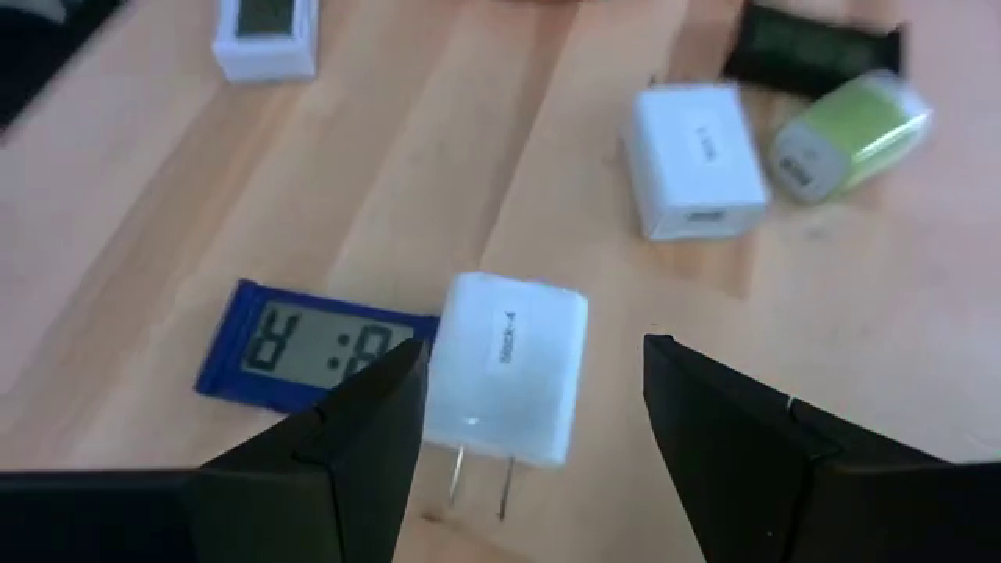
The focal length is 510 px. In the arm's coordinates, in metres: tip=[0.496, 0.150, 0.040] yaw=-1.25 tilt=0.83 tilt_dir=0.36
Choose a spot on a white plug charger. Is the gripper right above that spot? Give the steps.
White plug charger: pixel (510, 380)
Where the gripper would land: (544, 388)
Offset right in the picture ≈ -0.009 m
Offset up in the picture ≈ 0.002 m
Picture right, in the arm's axes = (cos(yaw), sin(yaw)) = (cos(-1.25), sin(-1.25)) = (0.315, -0.949)
Picture up, in the arm's axes = (-sin(yaw), cos(yaw)) = (0.949, 0.315)
Move = offset right · picture right + offset up · picture up = -0.009 · (0.315, -0.949) + 0.002 · (0.949, 0.315) = (-0.001, 0.009) m
New position = tip + move = (0.496, 0.150) + (-0.001, 0.009) = (0.495, 0.159) m
Distance to move = √((-0.001)² + 0.009²) = 0.009 m
Lined up (within 0.02 m)? 0.009 < 0.02, so yes
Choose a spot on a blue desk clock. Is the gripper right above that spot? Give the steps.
Blue desk clock: pixel (307, 352)
Where the gripper would land: (544, 388)
Offset right in the picture ≈ -0.068 m
Offset up in the picture ≈ 0.014 m
Picture right, in the arm's axes = (cos(yaw), sin(yaw)) = (cos(-1.25), sin(-1.25)) = (0.315, -0.949)
Picture up, in the arm's axes = (-sin(yaw), cos(yaw)) = (0.949, 0.315)
Move = offset right · picture right + offset up · picture up = -0.068 · (0.315, -0.949) + 0.014 · (0.949, 0.315) = (-0.008, 0.069) m
New position = tip + move = (0.496, 0.150) + (-0.008, 0.069) = (0.488, 0.219) m
Distance to move = √((-0.008)² + 0.069²) = 0.069 m
Lined up (within 0.02 m)? 0.069 ≥ 0.02, so no
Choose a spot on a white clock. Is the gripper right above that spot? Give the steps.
White clock: pixel (266, 38)
Where the gripper would land: (544, 388)
Offset right in the picture ≈ -0.102 m
Offset up in the picture ≈ 0.137 m
Picture right, in the arm's axes = (cos(yaw), sin(yaw)) = (cos(-1.25), sin(-1.25)) = (0.315, -0.949)
Picture up, in the arm's axes = (-sin(yaw), cos(yaw)) = (0.949, 0.315)
Move = offset right · picture right + offset up · picture up = -0.102 · (0.315, -0.949) + 0.137 · (0.949, 0.315) = (0.098, 0.140) m
New position = tip + move = (0.496, 0.150) + (0.098, 0.140) = (0.594, 0.290) m
Distance to move = √(0.098² + 0.140²) = 0.171 m
Lined up (within 0.02 m)? 0.171 ≥ 0.02, so no
